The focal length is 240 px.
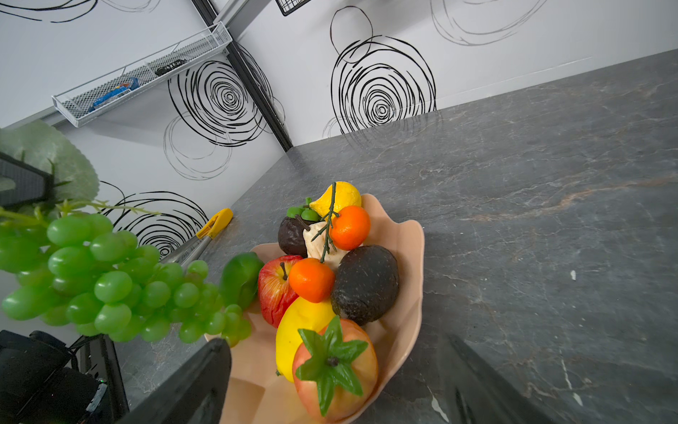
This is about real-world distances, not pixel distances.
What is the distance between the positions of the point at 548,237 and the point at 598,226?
37mm

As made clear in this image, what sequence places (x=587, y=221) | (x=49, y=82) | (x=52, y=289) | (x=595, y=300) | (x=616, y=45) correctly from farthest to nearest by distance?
(x=49, y=82) > (x=616, y=45) > (x=587, y=221) > (x=595, y=300) > (x=52, y=289)

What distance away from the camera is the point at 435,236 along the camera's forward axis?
0.300 metres

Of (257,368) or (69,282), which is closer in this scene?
(69,282)

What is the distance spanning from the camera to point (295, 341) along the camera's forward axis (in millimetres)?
208

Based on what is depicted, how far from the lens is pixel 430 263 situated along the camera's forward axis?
27.5 centimetres

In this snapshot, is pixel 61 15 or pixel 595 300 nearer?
pixel 595 300

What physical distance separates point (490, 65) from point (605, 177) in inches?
13.49

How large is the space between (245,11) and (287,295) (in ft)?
2.652

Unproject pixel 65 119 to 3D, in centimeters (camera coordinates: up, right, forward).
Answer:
(19.8, -62.6, 53.1)

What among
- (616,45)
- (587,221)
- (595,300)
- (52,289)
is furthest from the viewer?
(616,45)

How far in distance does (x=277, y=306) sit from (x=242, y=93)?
819 millimetres

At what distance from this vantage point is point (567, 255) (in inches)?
8.59

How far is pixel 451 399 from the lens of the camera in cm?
8.6

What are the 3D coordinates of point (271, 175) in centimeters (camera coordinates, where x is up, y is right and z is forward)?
(11.3, -22.3, 78.6)

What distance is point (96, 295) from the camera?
0.146 metres

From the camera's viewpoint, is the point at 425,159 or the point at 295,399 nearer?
the point at 295,399

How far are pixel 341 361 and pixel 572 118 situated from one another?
1.396 ft

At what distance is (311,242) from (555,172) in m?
0.292

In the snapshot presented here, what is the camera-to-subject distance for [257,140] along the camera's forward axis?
0.889 m

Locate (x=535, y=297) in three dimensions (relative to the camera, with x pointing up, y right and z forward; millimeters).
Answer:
(-67, 163, 206)

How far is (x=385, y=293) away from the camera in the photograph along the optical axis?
200mm

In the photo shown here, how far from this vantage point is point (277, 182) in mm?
708
